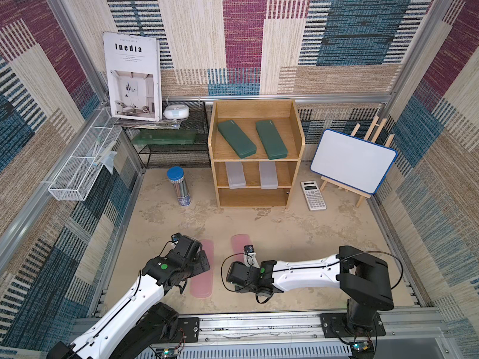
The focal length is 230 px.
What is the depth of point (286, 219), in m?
1.023
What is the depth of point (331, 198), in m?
1.087
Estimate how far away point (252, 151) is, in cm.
80.7
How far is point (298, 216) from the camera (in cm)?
103.1
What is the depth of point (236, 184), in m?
0.913
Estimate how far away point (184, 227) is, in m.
1.001
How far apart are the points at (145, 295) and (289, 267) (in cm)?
33.8
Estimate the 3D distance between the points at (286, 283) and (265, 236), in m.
0.413
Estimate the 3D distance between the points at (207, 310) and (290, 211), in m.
0.534
